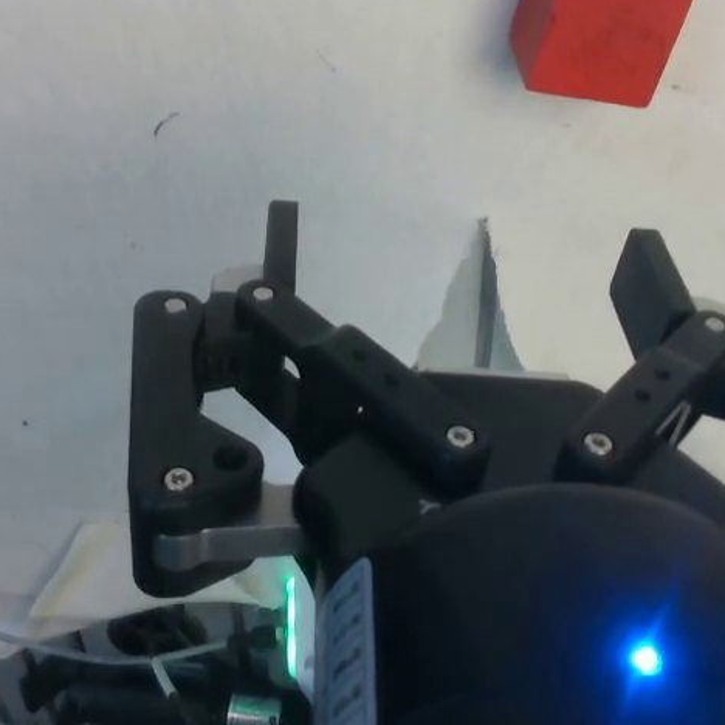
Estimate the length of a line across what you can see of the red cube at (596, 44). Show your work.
Physical span ≈ 6.5 cm
Edge pixels: (510, 44), (674, 44)
Apparent span = 674 − 510 = 164 px
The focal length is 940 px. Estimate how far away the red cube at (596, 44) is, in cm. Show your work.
Depth = focal length × physical span / apparent span = 940 × 6.5 / 164 = 37.3 cm
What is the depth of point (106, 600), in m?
0.646
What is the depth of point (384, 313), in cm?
49.3
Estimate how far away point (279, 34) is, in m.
0.395
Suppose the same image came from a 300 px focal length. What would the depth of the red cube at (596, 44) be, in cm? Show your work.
Depth = focal length × physical span / apparent span = 300 × 6.5 / 164 = 11.9 cm
